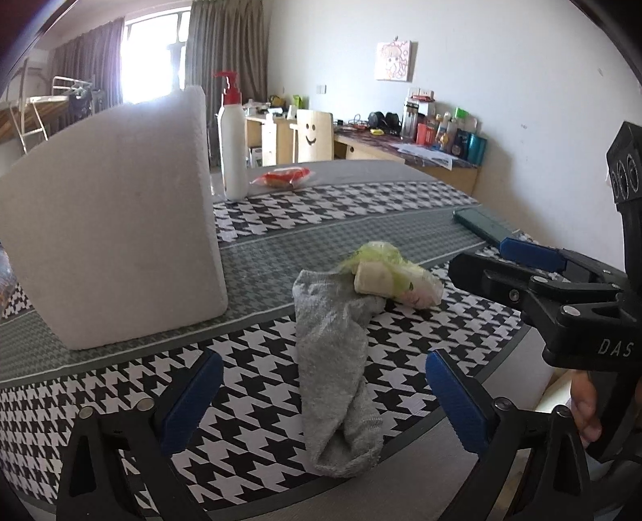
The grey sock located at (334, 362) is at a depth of 15 centimetres.
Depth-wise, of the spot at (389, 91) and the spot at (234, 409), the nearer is the spot at (234, 409).
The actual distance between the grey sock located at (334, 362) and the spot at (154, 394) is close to 12 centimetres.
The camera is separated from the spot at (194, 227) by 13 centimetres.
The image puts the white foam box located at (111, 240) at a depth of 11 centimetres.
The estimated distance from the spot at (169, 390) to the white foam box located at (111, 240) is 10 centimetres.
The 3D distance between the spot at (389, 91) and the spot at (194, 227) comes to 169 centimetres.
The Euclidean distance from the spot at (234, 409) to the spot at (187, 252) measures 10 centimetres.
